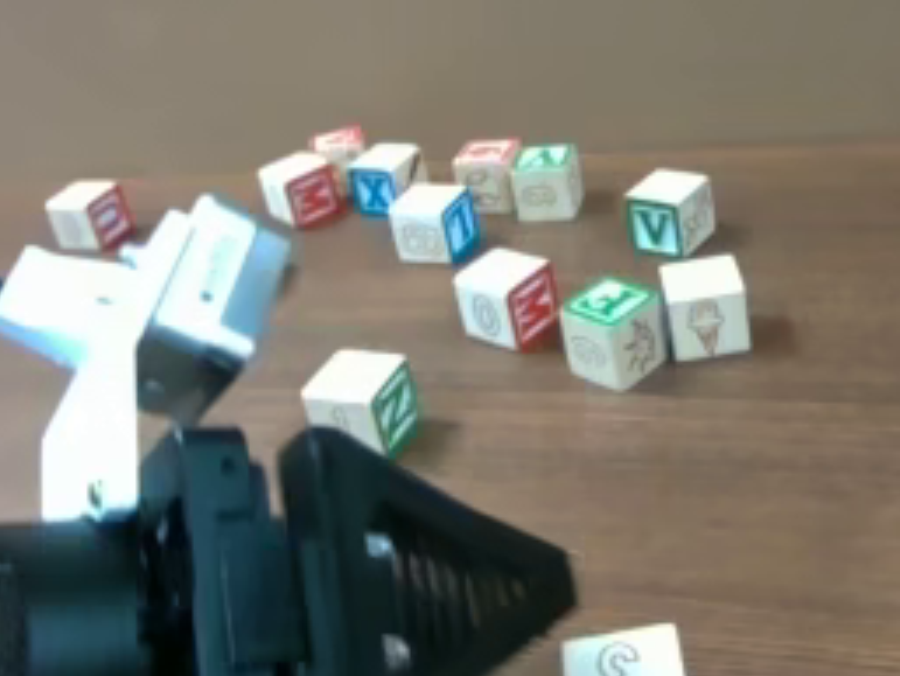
Q1. Moving your eyes downward from the top of the picture, which do you hit first: the neighbour cube near (x=551, y=169) or the cat cube near (x=611, y=316)?
A1. the neighbour cube

Q2. Which side of the cat cube near (x=611, y=316), left or right, should a spoon go if it must sit between the cat cube near (x=611, y=316) and the red-faced cube near (x=299, y=176) in the picture?
A2. left

Q3. If the image is rotated 180 degrees, which side of the red-faced cube near (x=299, y=176) does the cat cube near (x=611, y=316) end up on: left or right?
A3. left

Q4. Zoomed in at the bottom of this image and scrolling up, which of the cat cube near (x=611, y=316) or the neighbour cube near (x=551, y=169) comes into view first?
A4. the cat cube

